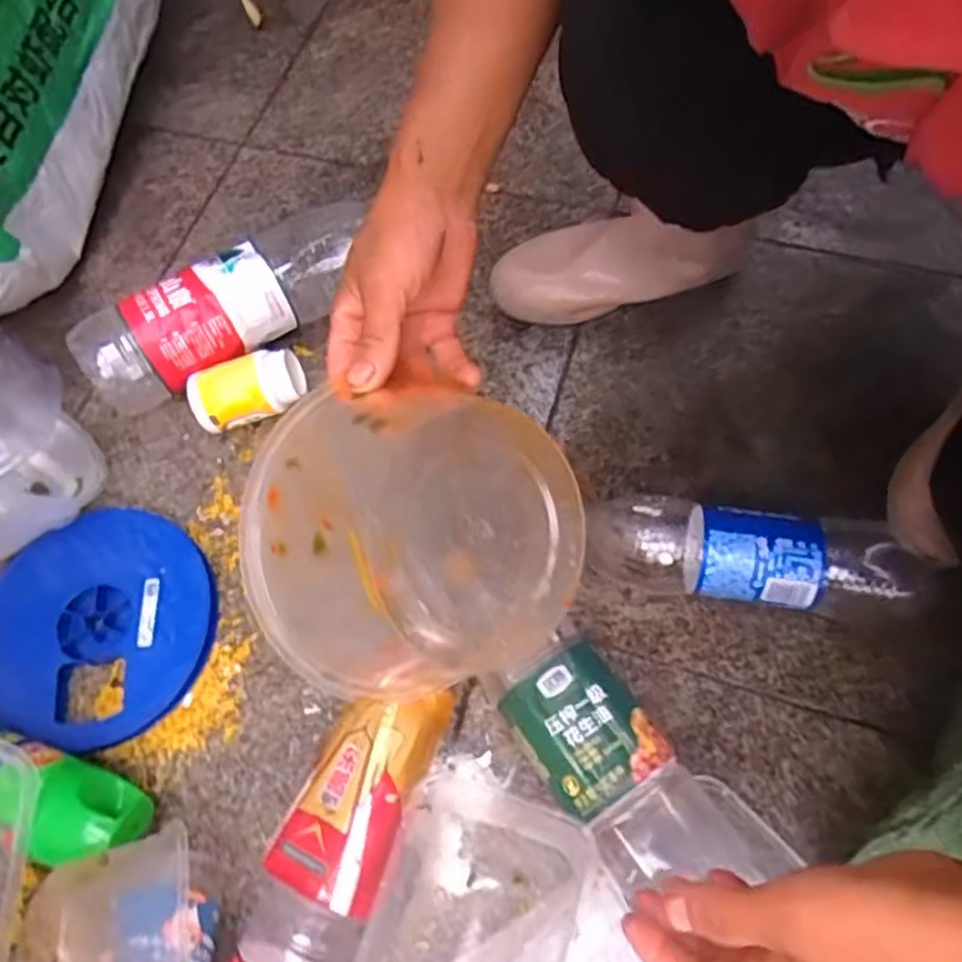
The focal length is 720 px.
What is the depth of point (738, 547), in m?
0.474
